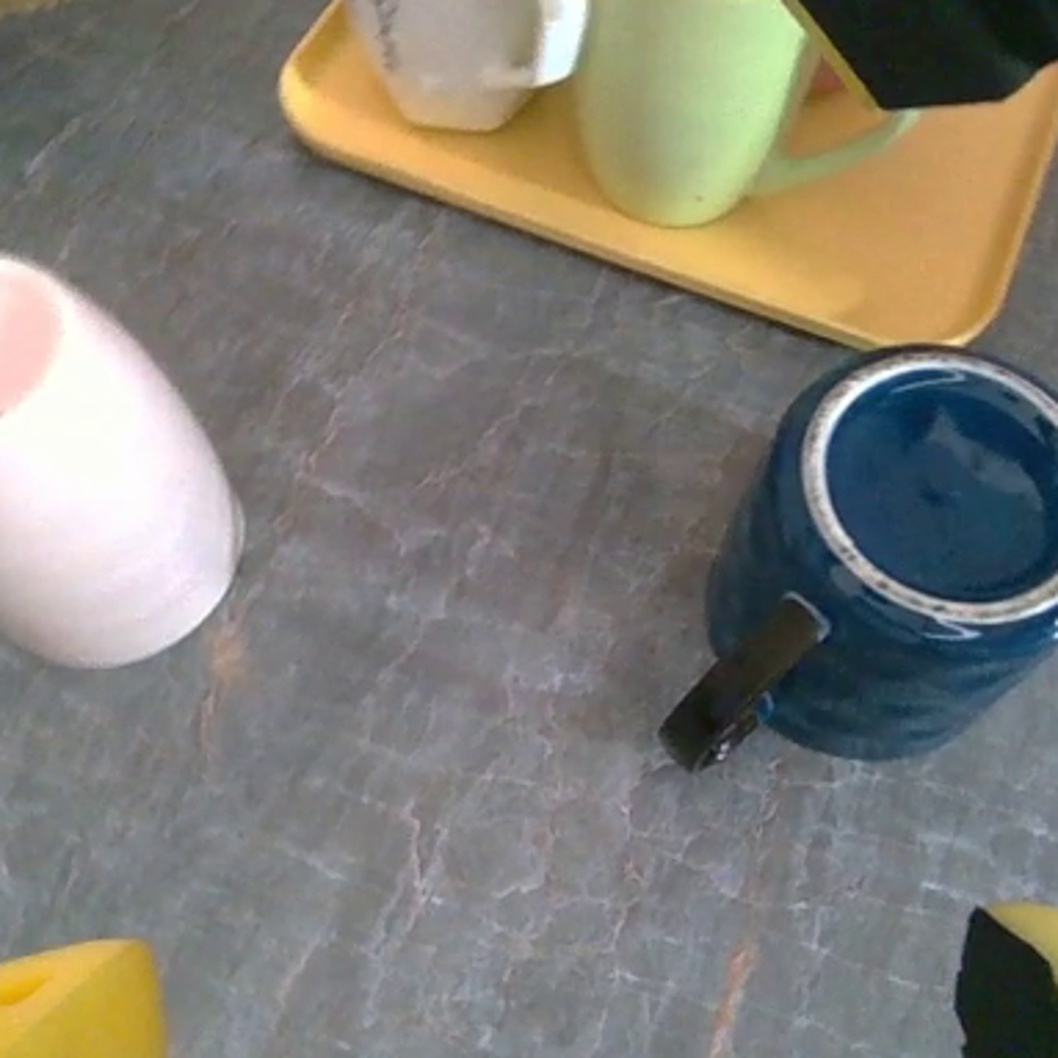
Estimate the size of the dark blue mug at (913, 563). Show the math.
Real span: about 11.1 cm
Endpoints: (820, 750), (1012, 367)
Span in pixels = sqrt((1012 - 820)^2 + (750 - 367)^2) = 428 px
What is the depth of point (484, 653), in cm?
32.0
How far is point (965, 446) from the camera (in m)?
0.254
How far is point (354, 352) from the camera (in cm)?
36.4
